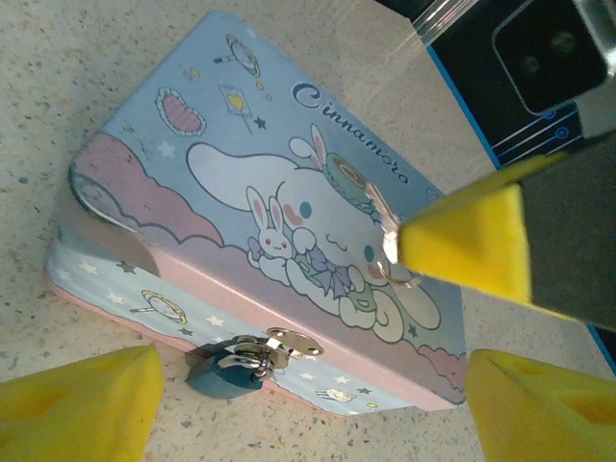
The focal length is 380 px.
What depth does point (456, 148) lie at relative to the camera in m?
0.511

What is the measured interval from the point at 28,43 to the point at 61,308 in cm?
13.8

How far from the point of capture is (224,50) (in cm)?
15.8

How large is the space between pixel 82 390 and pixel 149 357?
20mm

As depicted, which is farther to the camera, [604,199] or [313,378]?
[313,378]

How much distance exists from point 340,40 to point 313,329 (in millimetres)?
395

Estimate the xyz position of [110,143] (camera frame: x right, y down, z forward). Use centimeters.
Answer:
(-5.7, -2.5, 10.7)

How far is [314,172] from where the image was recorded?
0.523 feet

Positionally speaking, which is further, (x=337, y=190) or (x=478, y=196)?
(x=337, y=190)

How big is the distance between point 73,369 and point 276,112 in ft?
0.400

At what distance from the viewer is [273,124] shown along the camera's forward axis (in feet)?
0.516

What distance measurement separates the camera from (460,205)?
0.117 m

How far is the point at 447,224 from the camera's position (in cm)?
11.8

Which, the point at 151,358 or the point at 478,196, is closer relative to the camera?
the point at 151,358

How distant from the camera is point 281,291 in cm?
12.3

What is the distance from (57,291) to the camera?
0.475 feet

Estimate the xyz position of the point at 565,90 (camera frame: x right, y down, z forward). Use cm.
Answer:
(10.0, -5.4, 14.4)
